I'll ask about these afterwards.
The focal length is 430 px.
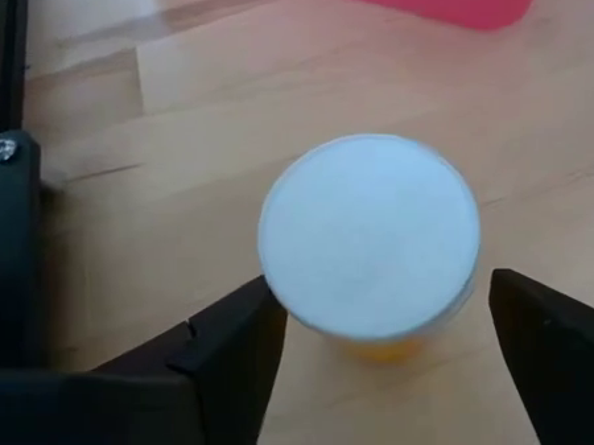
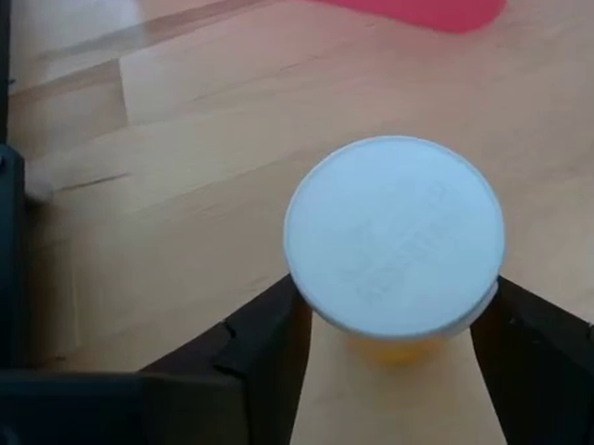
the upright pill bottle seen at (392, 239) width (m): 0.04
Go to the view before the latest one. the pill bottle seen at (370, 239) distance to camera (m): 0.08
